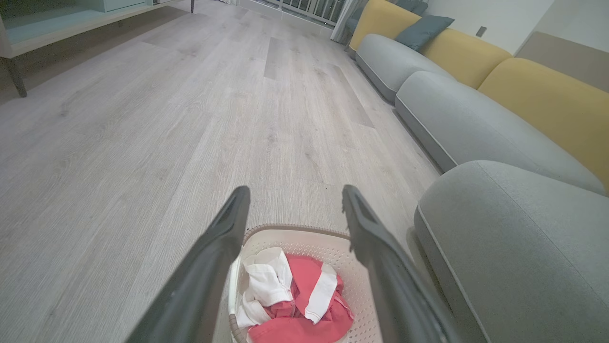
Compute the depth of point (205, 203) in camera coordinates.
About 65.9 centimetres.
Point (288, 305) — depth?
About 43.6 centimetres.
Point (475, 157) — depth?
About 105.0 centimetres.
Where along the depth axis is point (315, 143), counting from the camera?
About 110.5 centimetres.
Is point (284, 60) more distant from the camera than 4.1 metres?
No.
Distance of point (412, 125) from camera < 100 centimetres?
No.
